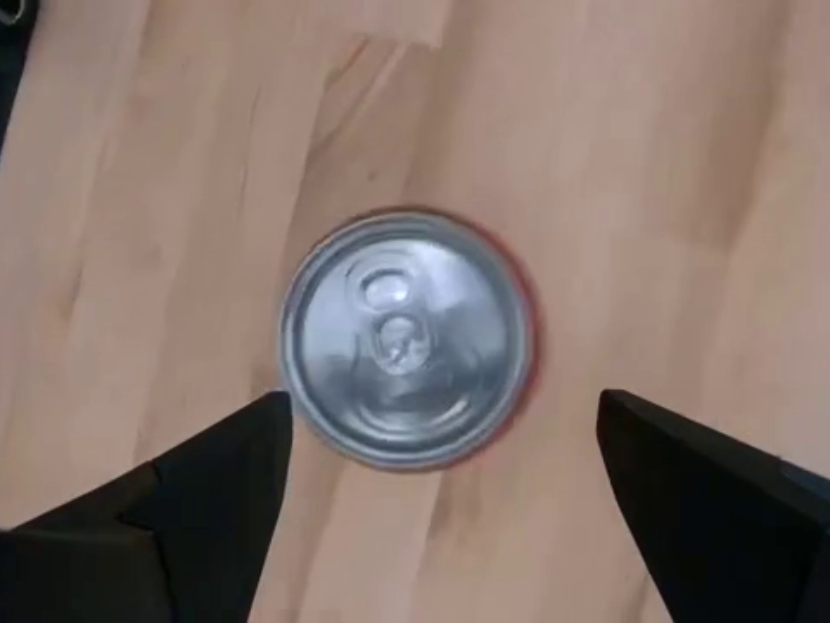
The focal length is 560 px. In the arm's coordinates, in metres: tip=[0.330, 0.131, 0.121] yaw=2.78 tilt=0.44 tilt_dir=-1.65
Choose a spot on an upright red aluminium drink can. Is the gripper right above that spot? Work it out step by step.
Upright red aluminium drink can: at (407, 340)
Going straight down, the gripper lands at: (463, 377)
Error right in the image ≈ -0.023 m
Error up in the image ≈ 0.016 m
Image right, in the arm's axes = (cos(yaw), sin(yaw)) = (cos(2.78), sin(2.78)) = (-0.935, 0.354)
Image up, in the arm's axes = (-sin(yaw), cos(yaw)) = (-0.354, -0.935)
Move = error right × image right + error up × image up = -0.023 × (-0.935, 0.354) + 0.016 × (-0.354, -0.935) = (0.016, -0.023) m
Target = tip + move = (0.330, 0.131) + (0.016, -0.023) = (0.346, 0.108) m
Length of the move = √(0.016² + (-0.023)²) = 0.028 m
Lined up (within 0.02 m)? 0.028 ≥ 0.02, so no
